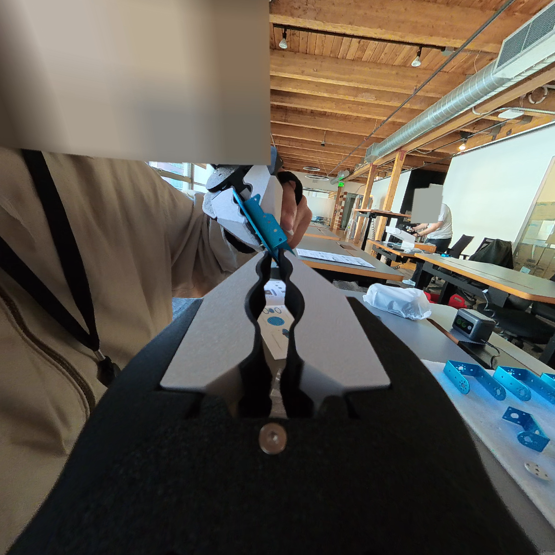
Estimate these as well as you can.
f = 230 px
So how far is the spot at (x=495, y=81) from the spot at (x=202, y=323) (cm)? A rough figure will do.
~446 centimetres

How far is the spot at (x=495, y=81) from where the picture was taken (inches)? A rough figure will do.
Roughly 110 inches.

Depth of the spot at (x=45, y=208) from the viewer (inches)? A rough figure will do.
Close to 8 inches.

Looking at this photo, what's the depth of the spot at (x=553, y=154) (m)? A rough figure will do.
The camera is 3.86 metres from the spot at (x=553, y=154).

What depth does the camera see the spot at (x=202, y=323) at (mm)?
Maybe 83 millimetres.

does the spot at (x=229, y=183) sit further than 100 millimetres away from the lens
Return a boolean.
True

